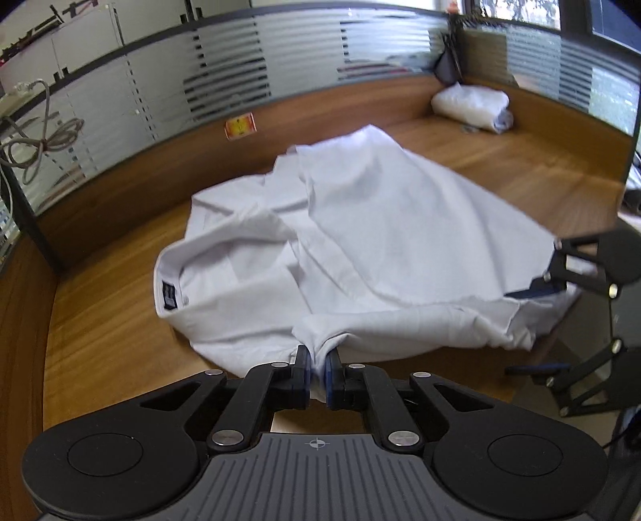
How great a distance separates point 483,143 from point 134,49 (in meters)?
0.713

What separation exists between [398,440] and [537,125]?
0.879 meters

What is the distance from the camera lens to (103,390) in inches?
9.42

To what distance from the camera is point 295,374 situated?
0.099 metres

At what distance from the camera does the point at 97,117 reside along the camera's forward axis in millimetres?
352

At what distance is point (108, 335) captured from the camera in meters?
0.295

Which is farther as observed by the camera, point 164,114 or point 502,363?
point 164,114

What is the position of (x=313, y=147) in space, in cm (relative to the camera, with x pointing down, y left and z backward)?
(-23.5, 1.1, -53.7)

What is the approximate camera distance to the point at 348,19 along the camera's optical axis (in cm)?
47.1

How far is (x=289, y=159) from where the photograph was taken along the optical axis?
19.71 inches

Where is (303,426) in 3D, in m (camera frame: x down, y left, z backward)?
(0.119, 0.012, -0.207)

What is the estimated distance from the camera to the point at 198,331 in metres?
0.265

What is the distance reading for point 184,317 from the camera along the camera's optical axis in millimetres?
265

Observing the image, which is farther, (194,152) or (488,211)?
(194,152)

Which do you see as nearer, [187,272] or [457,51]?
[187,272]

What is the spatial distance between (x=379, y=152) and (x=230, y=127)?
0.274 meters

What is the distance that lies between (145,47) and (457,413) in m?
0.591
